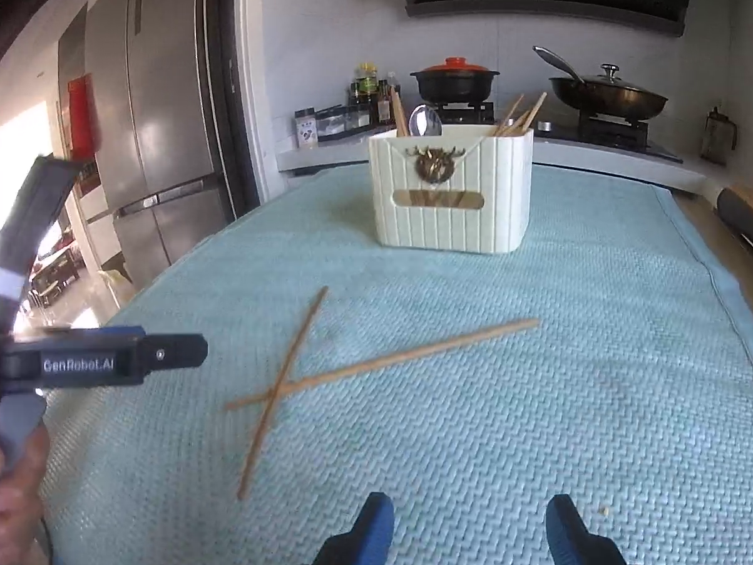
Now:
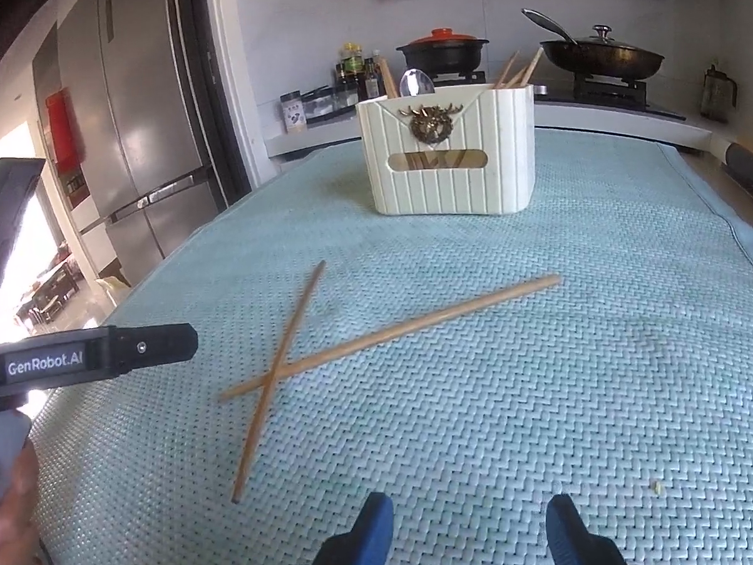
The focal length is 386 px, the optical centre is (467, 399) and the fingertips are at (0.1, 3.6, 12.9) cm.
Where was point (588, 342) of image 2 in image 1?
[557, 381]
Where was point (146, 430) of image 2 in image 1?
[154, 428]
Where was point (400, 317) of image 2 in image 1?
[393, 348]
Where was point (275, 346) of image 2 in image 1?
[278, 364]
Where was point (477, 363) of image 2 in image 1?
[457, 394]
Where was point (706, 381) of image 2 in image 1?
[662, 421]
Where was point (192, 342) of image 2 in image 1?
[202, 352]
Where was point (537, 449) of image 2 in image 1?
[503, 472]
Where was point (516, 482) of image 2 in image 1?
[482, 499]
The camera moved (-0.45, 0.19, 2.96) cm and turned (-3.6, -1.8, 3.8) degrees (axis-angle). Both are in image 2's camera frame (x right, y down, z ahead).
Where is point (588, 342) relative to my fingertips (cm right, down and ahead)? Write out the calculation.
Same point in image 1: (557, 381)
Lens distortion: too large to triangulate
Depth by eye ≈ 21.6 cm
Right of the camera ≈ 7.0 cm
Down from the camera ≈ -3.4 cm
From the fingertips = (right, down, depth) − fingertips = (7.0, -3.4, 21.6) − (0.1, 3.6, 12.9) = (6.9, -7.0, 8.7) cm
Between the fingers? no
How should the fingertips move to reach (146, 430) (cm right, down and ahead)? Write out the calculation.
Same point in image 1: (154, 428)
Lens distortion: too large to triangulate
Depth by eye ≈ 19.5 cm
Right of the camera ≈ -22.1 cm
Down from the camera ≈ 2.1 cm
From the fingertips = (right, down, depth) − fingertips = (-22.1, 2.1, 19.5) − (0.1, 3.6, 12.9) = (-22.2, -1.5, 6.6) cm
Between the fingers? no
